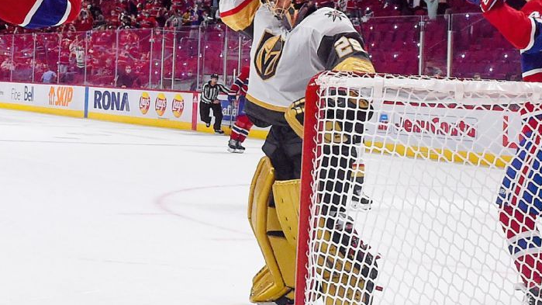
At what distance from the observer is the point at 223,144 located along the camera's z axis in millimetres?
10392

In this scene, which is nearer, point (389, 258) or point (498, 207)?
point (498, 207)

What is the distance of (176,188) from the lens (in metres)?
6.36

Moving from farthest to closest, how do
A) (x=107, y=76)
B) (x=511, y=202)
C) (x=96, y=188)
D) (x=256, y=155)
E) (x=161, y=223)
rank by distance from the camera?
(x=107, y=76)
(x=256, y=155)
(x=96, y=188)
(x=161, y=223)
(x=511, y=202)

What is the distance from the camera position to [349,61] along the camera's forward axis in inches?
114

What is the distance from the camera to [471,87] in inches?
63.4

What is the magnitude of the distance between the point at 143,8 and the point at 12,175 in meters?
13.1

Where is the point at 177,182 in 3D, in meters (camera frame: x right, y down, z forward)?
(-0.64, 0.21, 6.67)

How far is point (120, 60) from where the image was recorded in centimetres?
1381

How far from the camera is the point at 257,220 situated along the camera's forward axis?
3241 mm

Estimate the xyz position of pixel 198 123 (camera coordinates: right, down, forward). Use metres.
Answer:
(-0.93, -0.37, 12.44)

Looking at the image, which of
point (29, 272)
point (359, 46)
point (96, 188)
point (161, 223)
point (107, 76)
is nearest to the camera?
point (359, 46)

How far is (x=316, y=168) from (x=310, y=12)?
1.50 m

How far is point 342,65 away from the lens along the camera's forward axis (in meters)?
2.87

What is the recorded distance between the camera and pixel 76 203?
5.37 metres

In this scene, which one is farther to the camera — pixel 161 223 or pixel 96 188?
pixel 96 188

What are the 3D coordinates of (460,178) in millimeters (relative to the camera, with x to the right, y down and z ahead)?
(358, 50, 1857)

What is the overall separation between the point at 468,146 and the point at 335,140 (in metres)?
0.86

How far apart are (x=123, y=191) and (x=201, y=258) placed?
2.12 metres

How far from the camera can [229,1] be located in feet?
11.4

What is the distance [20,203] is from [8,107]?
1139 cm

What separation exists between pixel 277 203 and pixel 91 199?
2707 mm
